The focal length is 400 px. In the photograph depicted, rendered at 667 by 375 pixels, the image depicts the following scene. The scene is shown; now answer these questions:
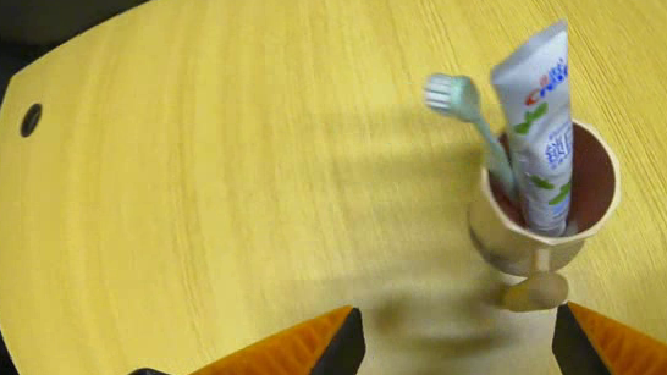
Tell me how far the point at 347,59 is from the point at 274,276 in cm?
20.6

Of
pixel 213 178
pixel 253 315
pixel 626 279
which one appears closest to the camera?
pixel 626 279

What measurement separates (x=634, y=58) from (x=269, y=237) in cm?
35.7

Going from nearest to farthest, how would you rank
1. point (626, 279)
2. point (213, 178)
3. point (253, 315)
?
point (626, 279) < point (253, 315) < point (213, 178)

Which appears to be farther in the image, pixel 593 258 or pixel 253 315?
pixel 253 315

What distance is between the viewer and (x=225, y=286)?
0.935 ft

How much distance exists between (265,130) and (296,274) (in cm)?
13.4

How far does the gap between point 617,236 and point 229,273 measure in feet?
0.937

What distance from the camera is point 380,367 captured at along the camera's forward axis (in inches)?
9.09

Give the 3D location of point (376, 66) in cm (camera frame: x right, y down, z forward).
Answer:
(3.2, -11.3, 30.9)

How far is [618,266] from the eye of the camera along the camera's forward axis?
201 mm

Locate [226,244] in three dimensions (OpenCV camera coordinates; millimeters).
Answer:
(-88, 51, 303)

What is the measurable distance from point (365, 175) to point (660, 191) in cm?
22.7

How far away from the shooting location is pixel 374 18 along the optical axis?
320 millimetres

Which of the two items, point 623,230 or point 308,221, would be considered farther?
point 308,221

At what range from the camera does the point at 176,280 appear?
29.9 cm

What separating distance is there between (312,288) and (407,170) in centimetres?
11.9

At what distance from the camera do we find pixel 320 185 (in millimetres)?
298

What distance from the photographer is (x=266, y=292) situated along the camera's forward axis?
27.3cm

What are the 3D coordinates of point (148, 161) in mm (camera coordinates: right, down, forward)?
(-184, -23, 350)

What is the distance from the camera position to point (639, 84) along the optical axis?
243 mm

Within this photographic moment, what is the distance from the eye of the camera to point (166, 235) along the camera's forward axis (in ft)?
1.062
